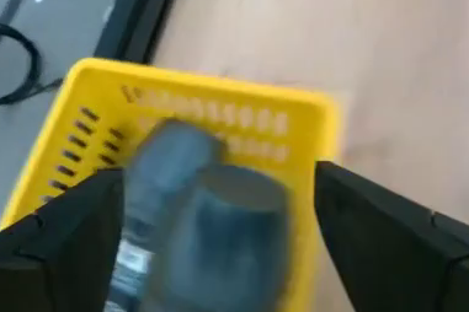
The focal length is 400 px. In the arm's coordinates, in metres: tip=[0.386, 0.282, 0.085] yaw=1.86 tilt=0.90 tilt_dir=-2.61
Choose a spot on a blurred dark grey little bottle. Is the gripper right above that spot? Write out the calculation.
Blurred dark grey little bottle: pixel (201, 213)
Where the gripper would land: (227, 192)
Gap right in the picture ≈ -0.009 m
Gap up in the picture ≈ -0.005 m
Picture right, in the arm's axes = (cos(yaw), sin(yaw)) = (cos(1.86), sin(1.86)) = (-0.285, 0.958)
Picture up, in the arm's axes = (-sin(yaw), cos(yaw)) = (-0.958, -0.285)
Move = gap right × picture right + gap up × picture up = -0.009 × (-0.285, 0.958) + (-0.005) × (-0.958, -0.285) = (0.007, -0.007) m
New position = tip + move = (0.386, 0.282) + (0.007, -0.007) = (0.393, 0.275) m
Distance to move = √(0.007² + (-0.007)²) = 0.010 m
Lined up (within 0.02 m)? 0.010 < 0.02, so yes
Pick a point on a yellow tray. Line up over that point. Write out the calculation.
Yellow tray: pixel (90, 102)
Where the gripper would land: (227, 192)
Gap right in the picture ≈ -0.060 m
Gap up in the picture ≈ 0.050 m
Picture right, in the arm's axes = (cos(yaw), sin(yaw)) = (cos(1.86), sin(1.86)) = (-0.285, 0.958)
Picture up, in the arm's axes = (-sin(yaw), cos(yaw)) = (-0.958, -0.285)
Move = gap right × picture right + gap up × picture up = -0.060 × (-0.285, 0.958) + 0.050 × (-0.958, -0.285) = (-0.031, -0.072) m
New position = tip + move = (0.386, 0.282) + (-0.031, -0.072) = (0.355, 0.210) m
Distance to move = √((-0.031)² + (-0.072)²) = 0.078 m
Already lined up (within 0.02 m)? 0.078 ≥ 0.02, so no
